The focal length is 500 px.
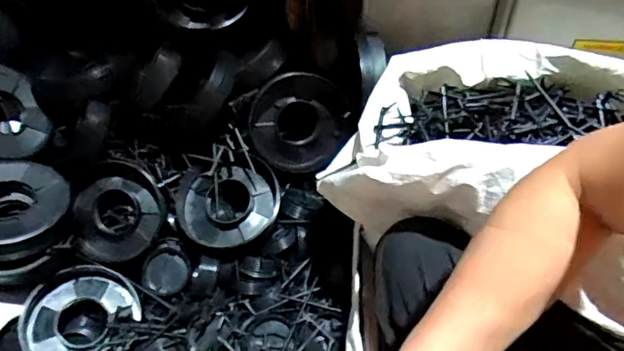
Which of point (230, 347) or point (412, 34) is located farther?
point (412, 34)

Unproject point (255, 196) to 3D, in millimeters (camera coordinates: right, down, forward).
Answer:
(-86, 32, 766)

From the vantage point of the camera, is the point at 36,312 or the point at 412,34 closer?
the point at 36,312

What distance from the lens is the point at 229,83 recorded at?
29.29 inches

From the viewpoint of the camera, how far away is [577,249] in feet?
1.067

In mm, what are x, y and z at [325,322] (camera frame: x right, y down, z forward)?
(19, 204, 697)

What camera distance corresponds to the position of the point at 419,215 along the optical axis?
0.559 meters

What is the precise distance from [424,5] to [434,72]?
292mm

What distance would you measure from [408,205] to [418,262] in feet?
0.216

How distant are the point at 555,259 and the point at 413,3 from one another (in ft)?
2.138

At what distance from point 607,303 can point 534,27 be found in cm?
45.1

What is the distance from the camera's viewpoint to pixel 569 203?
1.066ft

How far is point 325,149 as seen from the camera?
78.8cm

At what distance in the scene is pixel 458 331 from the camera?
348mm

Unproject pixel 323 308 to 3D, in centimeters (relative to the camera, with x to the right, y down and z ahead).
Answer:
(1.6, 18.9, 71.0)

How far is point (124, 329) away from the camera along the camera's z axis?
0.705 m

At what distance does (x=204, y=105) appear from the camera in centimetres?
75.4

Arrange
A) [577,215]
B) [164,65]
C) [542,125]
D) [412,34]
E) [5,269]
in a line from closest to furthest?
[577,215] < [542,125] < [5,269] < [164,65] < [412,34]

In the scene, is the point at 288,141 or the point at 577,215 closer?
the point at 577,215

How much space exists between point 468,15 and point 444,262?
0.506 meters

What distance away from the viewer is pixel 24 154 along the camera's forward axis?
0.775 m

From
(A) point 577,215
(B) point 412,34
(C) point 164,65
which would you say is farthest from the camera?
(B) point 412,34

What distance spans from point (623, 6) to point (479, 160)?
40.9 centimetres
